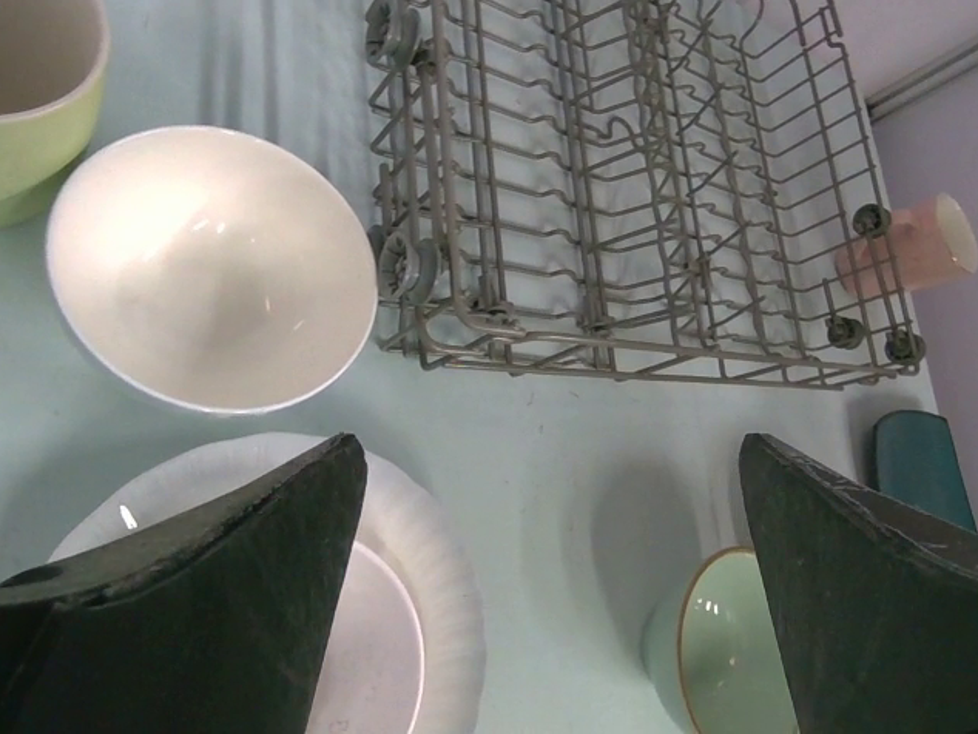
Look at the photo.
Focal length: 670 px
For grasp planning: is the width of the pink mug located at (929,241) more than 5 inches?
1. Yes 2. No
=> 2.
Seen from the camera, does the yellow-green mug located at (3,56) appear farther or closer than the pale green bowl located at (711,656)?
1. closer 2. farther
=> 1.
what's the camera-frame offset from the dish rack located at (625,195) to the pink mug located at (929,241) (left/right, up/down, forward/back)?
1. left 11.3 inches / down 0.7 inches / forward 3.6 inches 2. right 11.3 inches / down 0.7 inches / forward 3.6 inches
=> 2.
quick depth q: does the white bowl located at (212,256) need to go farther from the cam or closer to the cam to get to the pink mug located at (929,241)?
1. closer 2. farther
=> 2.
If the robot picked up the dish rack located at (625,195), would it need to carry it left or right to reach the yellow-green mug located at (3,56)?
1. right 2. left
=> 2.
